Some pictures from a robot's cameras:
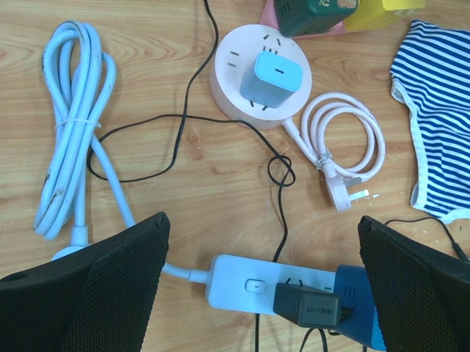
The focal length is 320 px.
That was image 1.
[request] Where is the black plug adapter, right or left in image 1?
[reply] right
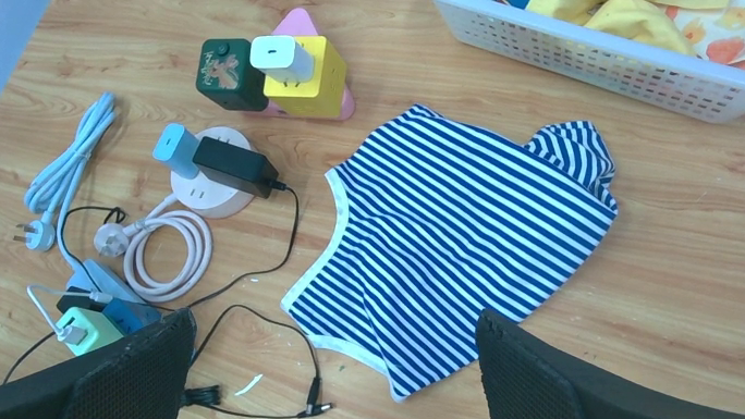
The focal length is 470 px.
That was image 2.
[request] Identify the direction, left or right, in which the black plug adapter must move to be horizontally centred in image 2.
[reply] right
